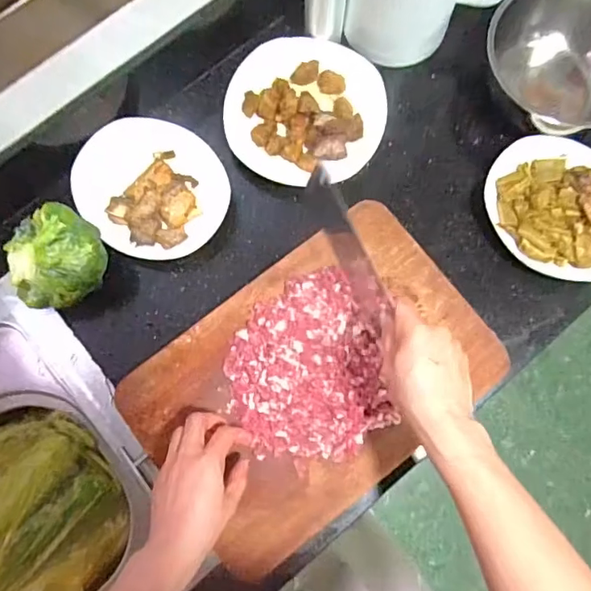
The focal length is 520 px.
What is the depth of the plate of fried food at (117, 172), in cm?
63.6
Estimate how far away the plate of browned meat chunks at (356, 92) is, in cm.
66.0
